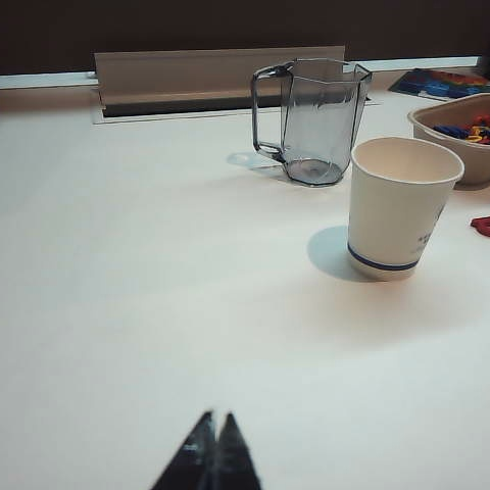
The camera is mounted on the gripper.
the paper cup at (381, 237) depth (from camera) = 0.314m.
the paper cup left-right relation to gripper = Right.
